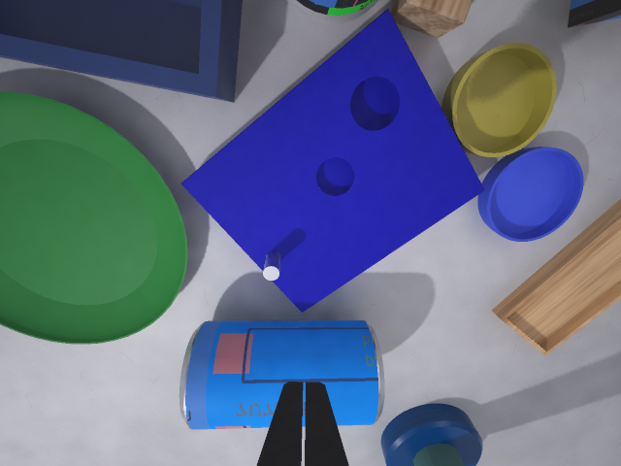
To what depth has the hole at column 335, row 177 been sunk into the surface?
roughly 0.6cm
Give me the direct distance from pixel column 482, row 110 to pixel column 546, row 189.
roughly 7.4cm
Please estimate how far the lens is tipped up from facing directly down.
roughly 21°
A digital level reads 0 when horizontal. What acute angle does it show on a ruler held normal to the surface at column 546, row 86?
roughly 2°
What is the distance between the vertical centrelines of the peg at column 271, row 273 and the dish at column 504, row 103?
roughly 16.1cm
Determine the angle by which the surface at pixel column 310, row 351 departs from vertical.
roughly 26°
